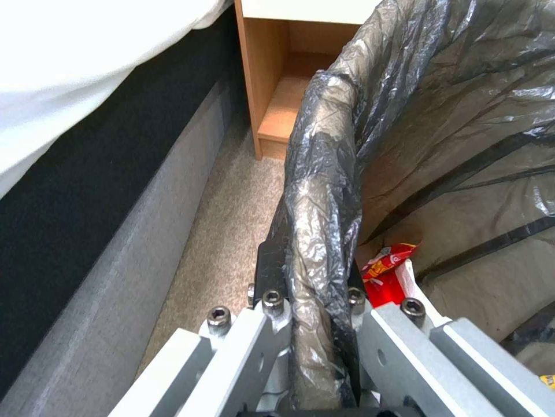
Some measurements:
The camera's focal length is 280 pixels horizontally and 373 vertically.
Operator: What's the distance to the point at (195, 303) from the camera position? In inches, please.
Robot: 21.4 in
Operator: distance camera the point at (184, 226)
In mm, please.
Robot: 597 mm
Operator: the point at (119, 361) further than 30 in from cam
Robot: no
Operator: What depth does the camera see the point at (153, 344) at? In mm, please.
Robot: 508 mm
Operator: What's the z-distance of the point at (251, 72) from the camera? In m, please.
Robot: 0.635 m
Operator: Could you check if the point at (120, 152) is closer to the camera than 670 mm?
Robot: yes
